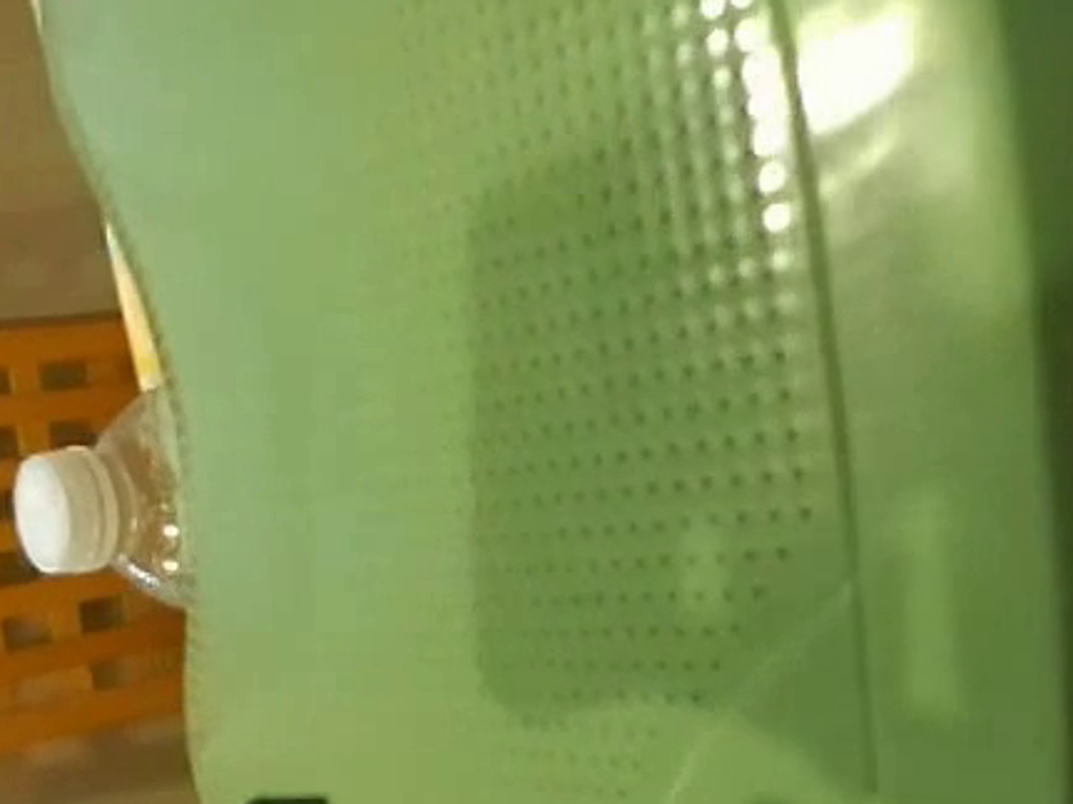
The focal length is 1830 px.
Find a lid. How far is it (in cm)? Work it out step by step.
Location: (60, 491)
Edges: (67, 449), (67, 573)
Size in the image = 573 - 449 = 124 px
Actual size ≈ 2.8 cm
Distance = focal length * actual size / size in the image = 1830 * 2.8 / 124 = 41.3 cm
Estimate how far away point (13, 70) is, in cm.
180.2
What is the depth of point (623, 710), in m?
0.181
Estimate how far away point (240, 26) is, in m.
0.225
